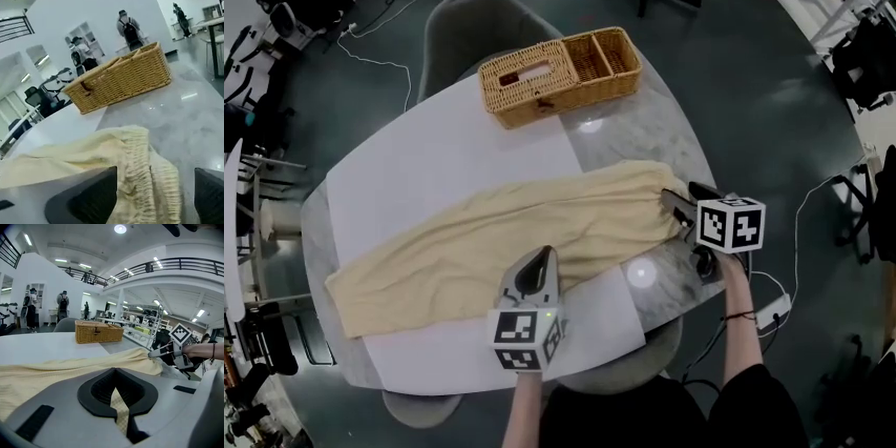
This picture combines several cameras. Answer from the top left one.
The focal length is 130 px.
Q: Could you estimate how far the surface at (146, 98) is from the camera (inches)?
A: 11.2 inches, roughly.
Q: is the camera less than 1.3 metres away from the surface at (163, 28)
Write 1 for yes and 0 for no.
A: 0
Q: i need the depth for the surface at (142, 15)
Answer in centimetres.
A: 284.3 centimetres.
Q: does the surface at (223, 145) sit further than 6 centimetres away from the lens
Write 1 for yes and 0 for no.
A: 1
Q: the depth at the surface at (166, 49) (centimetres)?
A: 313.0 centimetres from the camera.
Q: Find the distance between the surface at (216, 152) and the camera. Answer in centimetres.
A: Looks like 10.3 centimetres.
